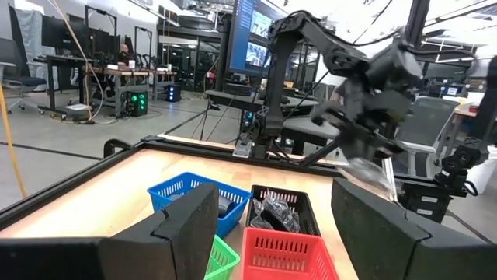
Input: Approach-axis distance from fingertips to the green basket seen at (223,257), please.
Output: 14.8 centimeters
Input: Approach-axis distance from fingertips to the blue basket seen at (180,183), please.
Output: 34.9 centimeters
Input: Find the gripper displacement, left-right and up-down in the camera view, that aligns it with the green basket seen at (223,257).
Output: 4.5 centimeters left and 18.6 centimeters down
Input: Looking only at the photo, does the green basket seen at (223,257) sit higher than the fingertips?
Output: no
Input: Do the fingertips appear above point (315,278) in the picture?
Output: yes
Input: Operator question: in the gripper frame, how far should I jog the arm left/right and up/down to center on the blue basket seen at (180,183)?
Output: 15.2 centimeters left and 19.5 centimeters down
